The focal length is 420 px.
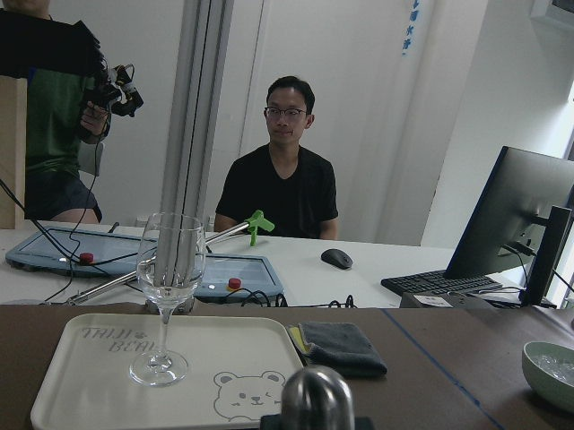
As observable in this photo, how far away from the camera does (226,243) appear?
133.4 cm

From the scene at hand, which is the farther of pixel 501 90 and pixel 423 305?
pixel 501 90

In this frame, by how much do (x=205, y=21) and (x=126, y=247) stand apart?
2.292 ft

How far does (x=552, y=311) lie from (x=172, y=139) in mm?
934

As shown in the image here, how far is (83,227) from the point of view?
1246 millimetres

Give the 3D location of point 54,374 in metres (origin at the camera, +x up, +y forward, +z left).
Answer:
(-0.178, 0.473, 0.265)

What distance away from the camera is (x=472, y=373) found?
649 mm

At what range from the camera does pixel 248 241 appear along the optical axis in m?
1.39

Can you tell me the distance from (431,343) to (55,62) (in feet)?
3.65

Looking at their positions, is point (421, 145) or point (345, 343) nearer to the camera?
point (345, 343)

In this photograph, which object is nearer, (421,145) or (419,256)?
(419,256)

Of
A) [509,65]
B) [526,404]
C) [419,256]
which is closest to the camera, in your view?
[526,404]

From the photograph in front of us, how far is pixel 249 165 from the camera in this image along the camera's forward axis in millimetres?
1659

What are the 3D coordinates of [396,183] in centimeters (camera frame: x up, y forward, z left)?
(21.8, 264.7, -69.4)

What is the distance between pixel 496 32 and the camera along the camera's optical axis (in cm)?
217.9

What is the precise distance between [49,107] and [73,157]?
0.629 feet

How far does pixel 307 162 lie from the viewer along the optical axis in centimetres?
168.4

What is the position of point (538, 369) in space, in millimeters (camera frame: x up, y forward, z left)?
(-216, 590, -356)

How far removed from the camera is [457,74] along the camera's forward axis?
2262 mm

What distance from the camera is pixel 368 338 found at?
696mm

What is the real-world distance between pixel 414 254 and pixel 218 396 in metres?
1.23

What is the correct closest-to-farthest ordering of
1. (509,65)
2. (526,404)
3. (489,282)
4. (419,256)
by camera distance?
(526,404) → (489,282) → (419,256) → (509,65)

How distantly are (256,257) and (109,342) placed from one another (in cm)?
62.9
